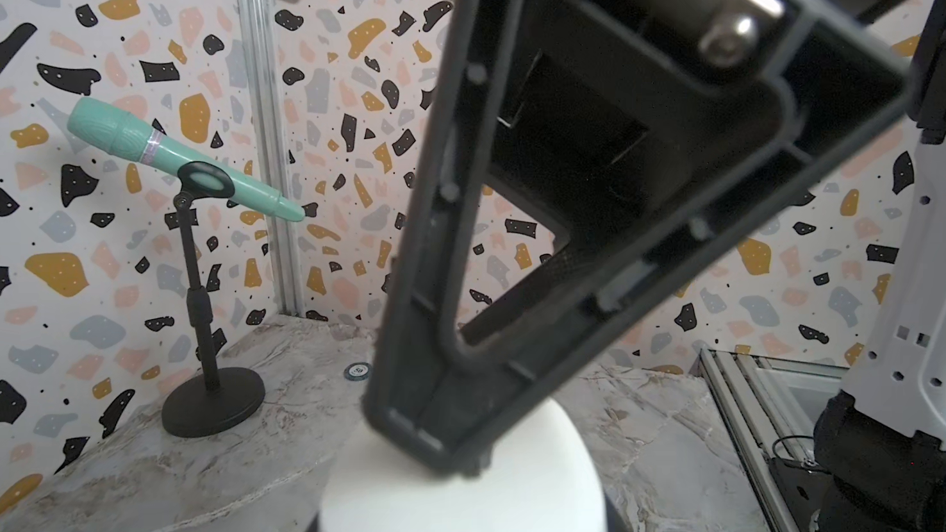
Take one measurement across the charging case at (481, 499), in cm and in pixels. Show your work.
Actual span ≈ 4.4 cm
Opposite edges: (321, 499), (604, 499)
Span in pixels = 604 - 321 = 283 px
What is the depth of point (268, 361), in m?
0.65
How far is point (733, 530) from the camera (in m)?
0.40
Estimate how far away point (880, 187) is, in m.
0.57
